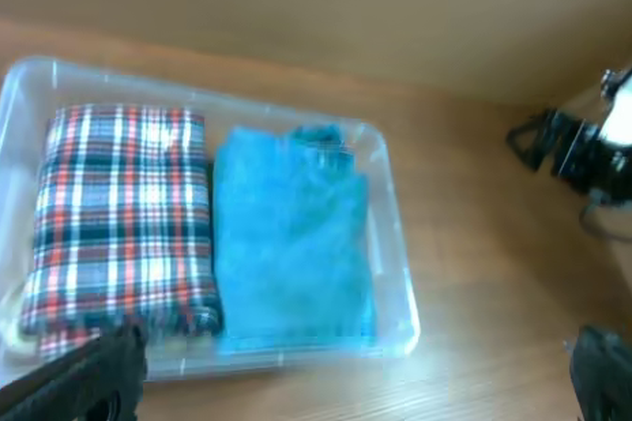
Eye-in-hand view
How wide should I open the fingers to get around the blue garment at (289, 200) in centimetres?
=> 15.9
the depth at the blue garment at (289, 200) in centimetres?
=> 46.9
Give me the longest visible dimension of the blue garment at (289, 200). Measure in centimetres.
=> 23.2
